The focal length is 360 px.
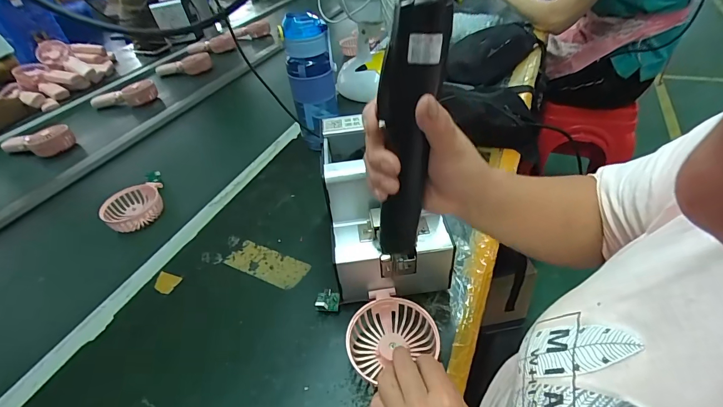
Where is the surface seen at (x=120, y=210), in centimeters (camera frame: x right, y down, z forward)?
(-39.1, 1.1, 58.5)

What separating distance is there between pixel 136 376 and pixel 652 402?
0.435 metres

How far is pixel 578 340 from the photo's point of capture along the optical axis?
0.246 metres

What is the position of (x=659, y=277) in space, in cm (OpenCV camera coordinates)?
(18.6, 4.6, 22.4)

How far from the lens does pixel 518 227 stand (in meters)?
0.332

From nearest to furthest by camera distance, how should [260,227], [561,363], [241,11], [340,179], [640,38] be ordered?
[561,363] < [340,179] < [260,227] < [640,38] < [241,11]

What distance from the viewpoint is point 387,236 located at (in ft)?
0.988

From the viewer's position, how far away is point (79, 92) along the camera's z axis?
102.8 centimetres

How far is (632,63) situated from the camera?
3.326 feet

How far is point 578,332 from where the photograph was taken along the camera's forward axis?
25.0 cm

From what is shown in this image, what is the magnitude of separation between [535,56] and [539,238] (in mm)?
682

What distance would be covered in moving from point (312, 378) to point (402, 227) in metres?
0.185

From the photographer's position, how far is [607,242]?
0.341 metres

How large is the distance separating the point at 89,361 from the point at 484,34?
90.3 cm

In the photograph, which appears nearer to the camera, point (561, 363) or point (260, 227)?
point (561, 363)

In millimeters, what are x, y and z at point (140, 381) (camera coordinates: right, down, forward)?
(-226, 182, 370)

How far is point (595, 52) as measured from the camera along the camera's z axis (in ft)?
3.420

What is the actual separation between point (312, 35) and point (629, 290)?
481 mm

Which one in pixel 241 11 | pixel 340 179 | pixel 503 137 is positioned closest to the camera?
pixel 340 179

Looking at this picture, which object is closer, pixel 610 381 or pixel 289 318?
pixel 610 381

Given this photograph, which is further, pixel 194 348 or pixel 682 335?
pixel 194 348

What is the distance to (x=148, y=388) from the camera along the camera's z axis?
364 mm

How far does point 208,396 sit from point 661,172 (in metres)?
0.444
